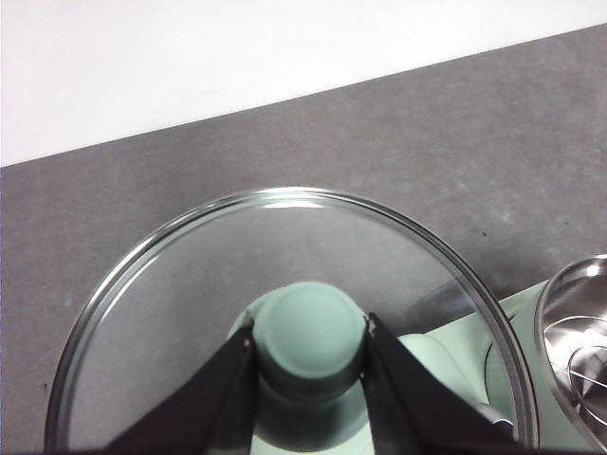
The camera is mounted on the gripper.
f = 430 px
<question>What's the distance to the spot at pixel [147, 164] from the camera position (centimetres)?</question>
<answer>It's 51.2 centimetres away.</answer>
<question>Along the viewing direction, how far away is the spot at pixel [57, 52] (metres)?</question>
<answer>It's roughly 0.417 metres from the lens.</answer>
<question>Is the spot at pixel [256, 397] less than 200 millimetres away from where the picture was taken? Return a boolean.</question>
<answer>True</answer>
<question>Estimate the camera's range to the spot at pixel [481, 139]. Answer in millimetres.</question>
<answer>Approximately 573 millimetres.</answer>
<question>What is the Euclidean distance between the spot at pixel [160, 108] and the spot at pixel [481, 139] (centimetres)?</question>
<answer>Straight line: 41.1 centimetres.</answer>
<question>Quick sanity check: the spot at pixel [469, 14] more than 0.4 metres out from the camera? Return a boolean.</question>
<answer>True</answer>
